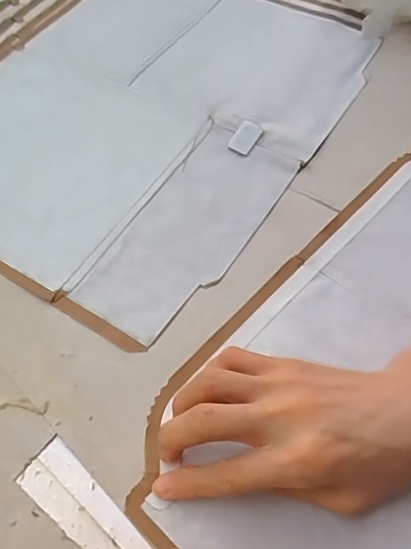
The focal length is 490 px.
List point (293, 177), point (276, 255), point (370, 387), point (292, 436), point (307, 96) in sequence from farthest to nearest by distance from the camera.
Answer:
point (307, 96)
point (293, 177)
point (276, 255)
point (370, 387)
point (292, 436)

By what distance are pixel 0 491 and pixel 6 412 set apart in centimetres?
4.8

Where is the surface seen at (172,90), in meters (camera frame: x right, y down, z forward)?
(-0.032, -0.171, 0.482)

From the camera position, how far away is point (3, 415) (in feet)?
0.939

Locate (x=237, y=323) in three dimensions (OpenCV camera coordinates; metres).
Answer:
(0.021, 0.034, 0.333)

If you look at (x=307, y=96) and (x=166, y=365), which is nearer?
(x=166, y=365)

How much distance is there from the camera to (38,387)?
0.969ft

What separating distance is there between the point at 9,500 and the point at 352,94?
17.85 inches

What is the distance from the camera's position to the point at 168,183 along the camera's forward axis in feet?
1.330

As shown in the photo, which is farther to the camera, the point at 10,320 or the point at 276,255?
the point at 276,255

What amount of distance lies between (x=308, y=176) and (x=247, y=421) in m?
0.245

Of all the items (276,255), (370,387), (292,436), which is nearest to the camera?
(292,436)

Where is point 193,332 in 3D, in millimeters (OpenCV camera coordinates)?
(-8, 40, 327)

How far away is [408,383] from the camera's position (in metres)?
0.255

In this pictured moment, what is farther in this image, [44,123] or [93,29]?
[93,29]

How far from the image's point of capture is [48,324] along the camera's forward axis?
0.326 m

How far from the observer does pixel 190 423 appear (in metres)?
0.240

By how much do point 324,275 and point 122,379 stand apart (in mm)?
159

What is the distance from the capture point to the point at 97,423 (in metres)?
0.285

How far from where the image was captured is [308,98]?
482 millimetres

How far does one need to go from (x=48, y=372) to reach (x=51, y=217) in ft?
0.442

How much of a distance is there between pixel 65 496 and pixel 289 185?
0.945 ft

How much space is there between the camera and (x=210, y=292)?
34.6 centimetres
